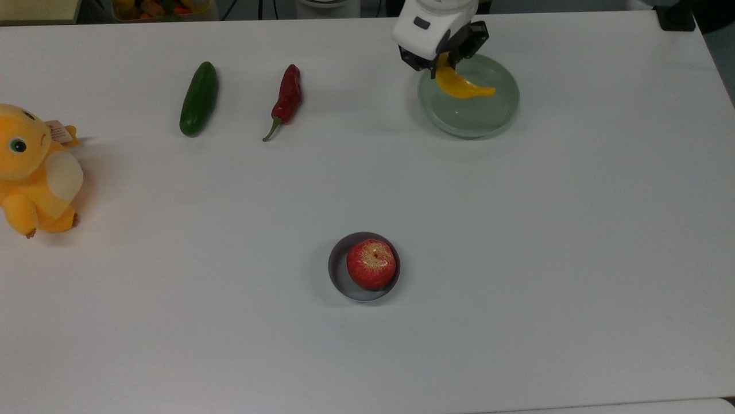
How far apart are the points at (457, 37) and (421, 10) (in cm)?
8.4
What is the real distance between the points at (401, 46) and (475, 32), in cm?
11.1
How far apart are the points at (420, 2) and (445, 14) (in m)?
0.04
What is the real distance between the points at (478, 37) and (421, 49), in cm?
16.5
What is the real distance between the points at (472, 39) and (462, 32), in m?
0.08
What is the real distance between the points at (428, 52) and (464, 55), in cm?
18.1
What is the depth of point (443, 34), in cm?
64.3
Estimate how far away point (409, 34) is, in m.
0.65
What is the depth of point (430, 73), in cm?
84.8
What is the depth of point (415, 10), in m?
0.65
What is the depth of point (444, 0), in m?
0.62
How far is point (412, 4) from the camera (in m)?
0.65
